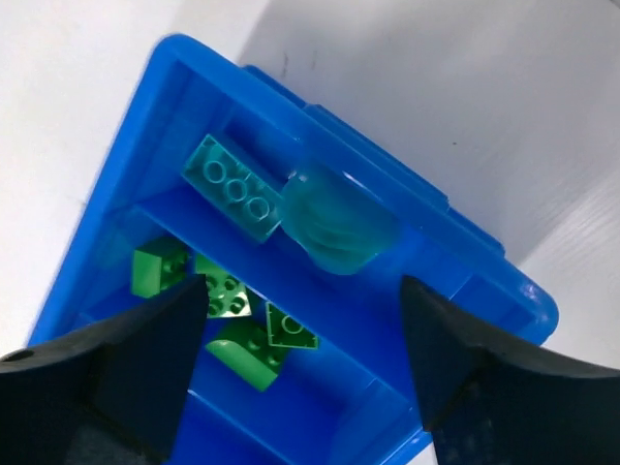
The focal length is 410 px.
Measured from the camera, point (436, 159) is 23.1cm away.
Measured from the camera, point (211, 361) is 26.3cm away.
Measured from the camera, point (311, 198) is 20.2cm away.
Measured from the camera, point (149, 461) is 10.1cm away.
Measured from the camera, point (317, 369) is 28.3cm away.
